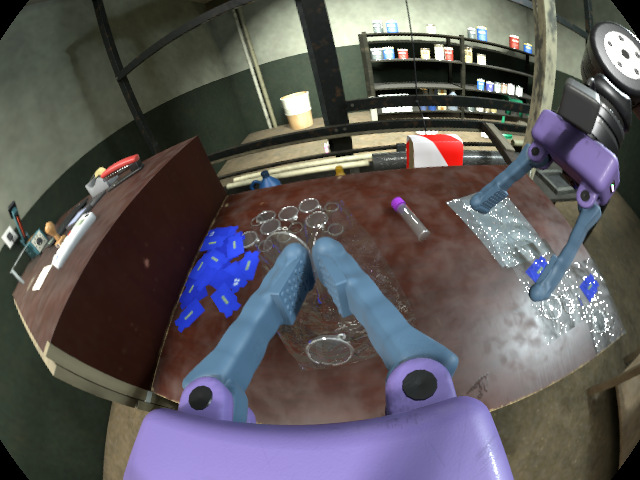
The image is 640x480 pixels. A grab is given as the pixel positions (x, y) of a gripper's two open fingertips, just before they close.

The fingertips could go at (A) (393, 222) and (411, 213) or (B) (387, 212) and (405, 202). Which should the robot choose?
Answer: B

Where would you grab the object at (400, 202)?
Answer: [[390, 215], [408, 204]]

